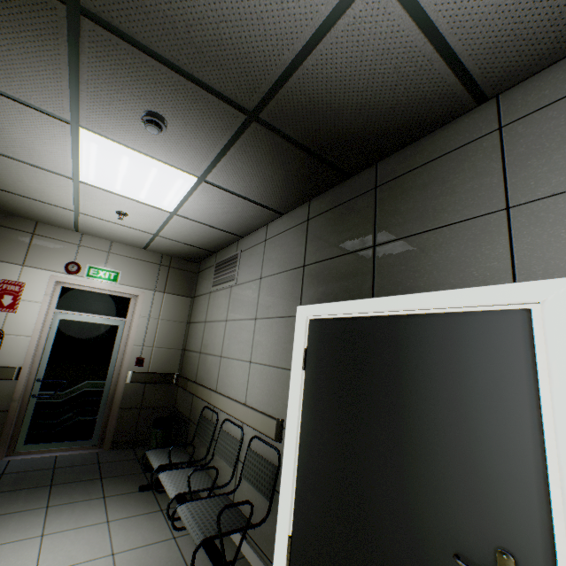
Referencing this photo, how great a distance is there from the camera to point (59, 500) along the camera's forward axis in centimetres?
301

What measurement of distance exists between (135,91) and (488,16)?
1937mm

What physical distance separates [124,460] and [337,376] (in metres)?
3.91

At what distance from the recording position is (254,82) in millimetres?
1673

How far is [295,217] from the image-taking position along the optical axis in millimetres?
3075

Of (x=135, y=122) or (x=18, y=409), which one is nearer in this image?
(x=135, y=122)

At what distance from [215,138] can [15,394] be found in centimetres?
449

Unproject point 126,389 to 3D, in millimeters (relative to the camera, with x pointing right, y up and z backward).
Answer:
(-2593, -1762, -4698)

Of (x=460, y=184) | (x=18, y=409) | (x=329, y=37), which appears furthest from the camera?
(x=18, y=409)

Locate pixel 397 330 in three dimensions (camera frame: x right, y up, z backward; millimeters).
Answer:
(708, -297, -1755)

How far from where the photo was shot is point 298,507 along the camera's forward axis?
209 centimetres

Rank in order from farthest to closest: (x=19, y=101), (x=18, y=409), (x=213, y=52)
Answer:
(x=18, y=409)
(x=19, y=101)
(x=213, y=52)

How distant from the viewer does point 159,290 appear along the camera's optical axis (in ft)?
17.1

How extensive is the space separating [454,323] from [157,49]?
2.17 m

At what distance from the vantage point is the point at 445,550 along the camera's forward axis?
131 cm

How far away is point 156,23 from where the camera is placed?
1413 millimetres

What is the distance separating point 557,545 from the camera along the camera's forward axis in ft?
3.46

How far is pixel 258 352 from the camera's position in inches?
122

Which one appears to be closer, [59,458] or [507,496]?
[507,496]

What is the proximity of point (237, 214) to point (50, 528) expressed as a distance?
352cm

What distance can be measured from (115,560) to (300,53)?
3833mm

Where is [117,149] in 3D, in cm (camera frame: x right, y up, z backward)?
(-141, 114, -241)

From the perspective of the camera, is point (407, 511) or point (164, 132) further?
point (164, 132)
